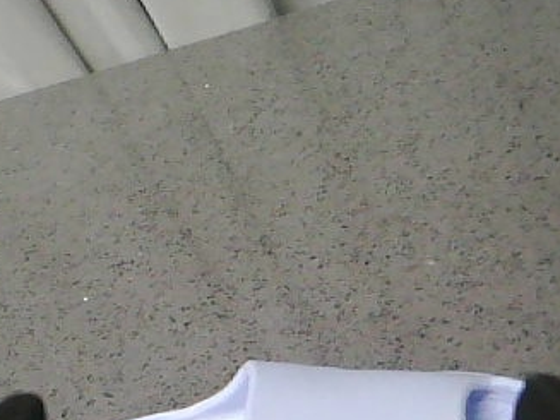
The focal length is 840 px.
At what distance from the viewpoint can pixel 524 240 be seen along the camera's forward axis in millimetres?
388

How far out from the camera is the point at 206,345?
0.418m

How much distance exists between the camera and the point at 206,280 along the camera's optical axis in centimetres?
45.5

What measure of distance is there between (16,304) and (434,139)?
10.48 inches

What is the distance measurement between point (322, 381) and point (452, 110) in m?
0.228

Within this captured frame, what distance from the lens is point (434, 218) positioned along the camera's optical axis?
423 mm

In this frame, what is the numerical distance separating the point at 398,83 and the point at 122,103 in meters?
0.232

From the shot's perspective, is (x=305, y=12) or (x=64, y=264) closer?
(x=64, y=264)

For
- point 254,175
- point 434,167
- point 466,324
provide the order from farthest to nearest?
point 254,175 → point 434,167 → point 466,324

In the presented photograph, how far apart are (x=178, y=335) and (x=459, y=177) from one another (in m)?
0.168

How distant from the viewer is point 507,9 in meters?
0.539

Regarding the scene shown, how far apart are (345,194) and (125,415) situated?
0.543 ft

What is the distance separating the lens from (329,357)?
1.252ft

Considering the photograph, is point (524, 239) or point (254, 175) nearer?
point (524, 239)

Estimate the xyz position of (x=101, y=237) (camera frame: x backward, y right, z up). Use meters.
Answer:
(-0.525, -0.112, -0.017)

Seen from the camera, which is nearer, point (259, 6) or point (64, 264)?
point (64, 264)

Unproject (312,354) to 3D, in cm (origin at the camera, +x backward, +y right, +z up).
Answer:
(-38.8, 1.5, -6.7)

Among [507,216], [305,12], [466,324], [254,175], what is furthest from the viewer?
[305,12]

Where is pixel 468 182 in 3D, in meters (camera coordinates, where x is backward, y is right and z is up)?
(-0.433, 0.097, 0.014)

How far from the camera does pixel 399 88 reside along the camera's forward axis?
20.48 inches

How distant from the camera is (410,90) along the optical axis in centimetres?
51.5

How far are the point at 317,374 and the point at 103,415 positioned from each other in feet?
0.477

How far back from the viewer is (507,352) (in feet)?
1.138
